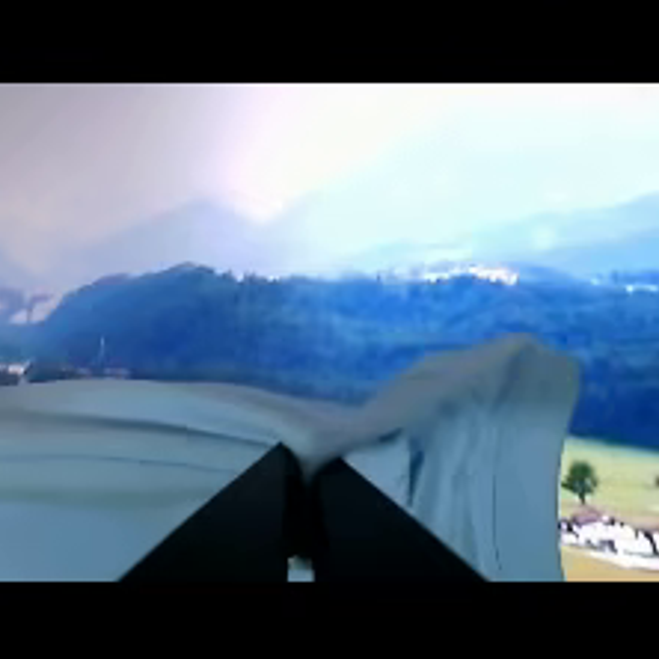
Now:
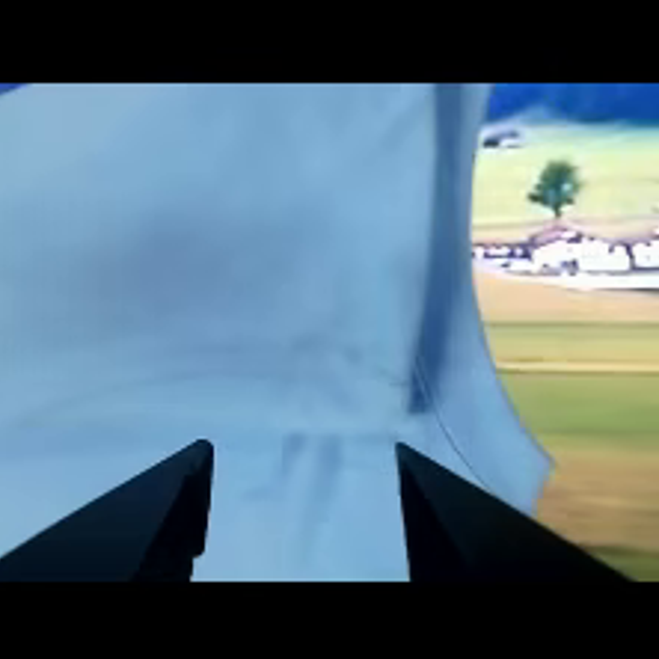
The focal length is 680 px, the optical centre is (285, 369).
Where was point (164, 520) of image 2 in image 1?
on the gripper
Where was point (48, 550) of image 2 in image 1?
on the gripper
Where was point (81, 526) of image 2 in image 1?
on the gripper
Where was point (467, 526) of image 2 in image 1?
on the gripper
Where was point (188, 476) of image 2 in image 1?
on the gripper
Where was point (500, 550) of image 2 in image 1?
on the gripper
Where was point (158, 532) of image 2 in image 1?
on the gripper
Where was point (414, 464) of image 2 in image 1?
on the gripper
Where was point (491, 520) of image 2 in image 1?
on the gripper
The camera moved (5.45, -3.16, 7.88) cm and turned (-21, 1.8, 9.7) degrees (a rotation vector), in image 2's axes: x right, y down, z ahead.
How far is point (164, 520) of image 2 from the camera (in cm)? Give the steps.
In image 1: it moves with the camera, so can't triangulate
Estimated depth ~ 12.5 cm
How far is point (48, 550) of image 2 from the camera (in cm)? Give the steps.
In image 1: it moves with the camera, so can't triangulate
Estimated depth ~ 10.5 cm
